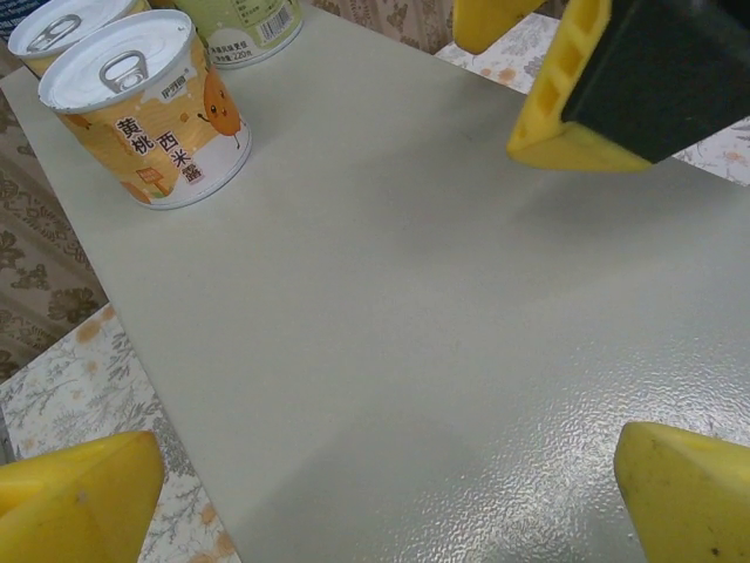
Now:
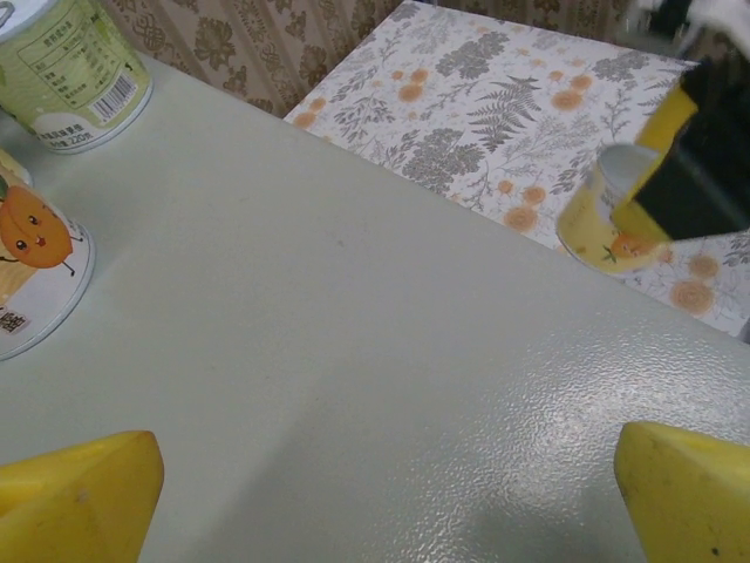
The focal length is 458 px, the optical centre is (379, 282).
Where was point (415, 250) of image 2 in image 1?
hidden
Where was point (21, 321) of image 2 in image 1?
[198, 175]
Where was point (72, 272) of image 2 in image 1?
[238, 146]
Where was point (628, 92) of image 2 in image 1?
hidden
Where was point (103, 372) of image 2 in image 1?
[260, 220]
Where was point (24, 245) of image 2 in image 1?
[214, 110]
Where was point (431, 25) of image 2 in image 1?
[524, 29]
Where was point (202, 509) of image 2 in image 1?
[344, 314]
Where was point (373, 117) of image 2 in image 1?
hidden
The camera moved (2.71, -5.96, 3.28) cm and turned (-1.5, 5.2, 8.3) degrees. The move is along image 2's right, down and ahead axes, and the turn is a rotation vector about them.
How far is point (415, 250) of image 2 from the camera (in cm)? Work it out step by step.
Same point in image 1: hidden, so can't triangulate
Depth by eye ≈ 16.7 cm
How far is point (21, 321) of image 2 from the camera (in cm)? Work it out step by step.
Same point in image 1: (198, 175)
Lens distortion: small
With the camera's turn undone = (198, 175) rotated by (1.5, -5.2, -8.3) degrees = (131, 189)
Parallax in y = 189 − 321 = -132 px
Pixels from centre = 189 − 282 = -93 px
Depth = (focal length × move down − pixels from centre × move ahead) / parallax = (458 × (-5.96) − (-93) × 3.28) / (-132) = (-2729.68 − (-305.04)) / (-132) = -2424.64 / (-132) = 18.4 cm
